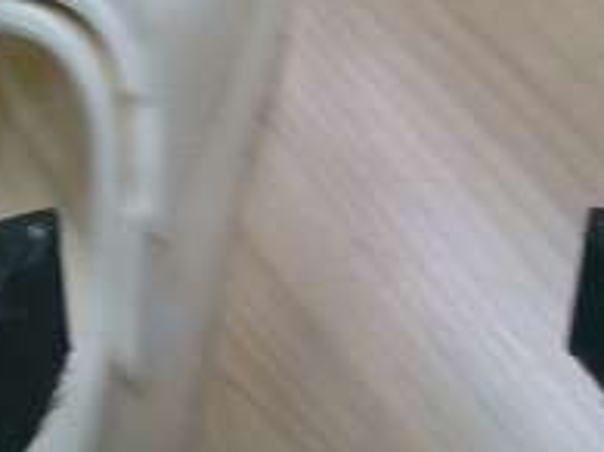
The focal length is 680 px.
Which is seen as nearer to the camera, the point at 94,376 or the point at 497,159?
the point at 94,376

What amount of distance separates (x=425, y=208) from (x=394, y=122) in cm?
3.1

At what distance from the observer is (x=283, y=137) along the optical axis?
0.727 ft

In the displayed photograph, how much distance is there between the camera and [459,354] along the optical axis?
19.5 centimetres

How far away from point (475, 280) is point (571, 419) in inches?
1.77

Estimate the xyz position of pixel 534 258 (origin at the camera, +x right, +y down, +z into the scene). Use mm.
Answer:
(68, 9, 203)

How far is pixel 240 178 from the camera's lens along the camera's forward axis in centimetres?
21.7

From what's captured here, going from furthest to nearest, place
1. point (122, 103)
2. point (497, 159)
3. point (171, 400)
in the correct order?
point (497, 159)
point (171, 400)
point (122, 103)

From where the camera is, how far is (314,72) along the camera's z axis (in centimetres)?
22.8

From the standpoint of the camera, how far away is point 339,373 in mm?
196

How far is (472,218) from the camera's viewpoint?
20.8 cm

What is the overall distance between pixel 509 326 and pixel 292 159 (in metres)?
0.083

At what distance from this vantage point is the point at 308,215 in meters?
0.212

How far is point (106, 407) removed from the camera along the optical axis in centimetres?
14.1

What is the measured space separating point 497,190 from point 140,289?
0.403 ft

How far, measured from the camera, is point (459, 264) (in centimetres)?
20.4

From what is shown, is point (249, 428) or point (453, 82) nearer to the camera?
point (249, 428)

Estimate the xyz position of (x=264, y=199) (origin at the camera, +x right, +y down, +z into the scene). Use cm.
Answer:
(-1.2, -0.9, 21.4)

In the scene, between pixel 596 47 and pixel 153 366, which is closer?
pixel 153 366

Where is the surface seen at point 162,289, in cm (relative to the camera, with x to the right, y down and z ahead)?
(-2.9, 1.3, 14.1)

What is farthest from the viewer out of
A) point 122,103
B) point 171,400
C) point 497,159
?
point 497,159

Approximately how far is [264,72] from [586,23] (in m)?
0.109
